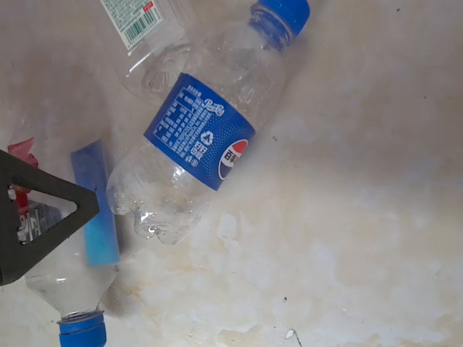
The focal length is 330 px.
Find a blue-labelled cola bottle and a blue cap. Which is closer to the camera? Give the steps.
Blue-labelled cola bottle: pixel (200, 140), depth ≈ 18.3 cm
Blue cap: pixel (80, 339), depth ≈ 22.0 cm
Compare the depths: 18.3 < 22.0
Answer: blue-labelled cola bottle
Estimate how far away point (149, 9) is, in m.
0.189
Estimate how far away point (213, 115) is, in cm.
18.0
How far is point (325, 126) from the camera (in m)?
0.211
